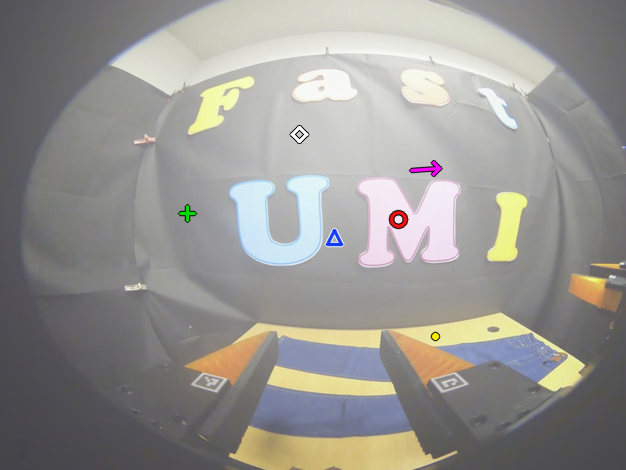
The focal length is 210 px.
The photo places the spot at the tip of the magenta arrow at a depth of 55.2 centimetres.
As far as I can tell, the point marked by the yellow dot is 58.5 centimetres from the camera.
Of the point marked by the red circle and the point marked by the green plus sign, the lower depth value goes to the point marked by the red circle.
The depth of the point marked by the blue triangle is 62.2 centimetres.
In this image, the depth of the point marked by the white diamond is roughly 60.6 centimetres.
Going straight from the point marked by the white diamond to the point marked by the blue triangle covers 39.8 centimetres.
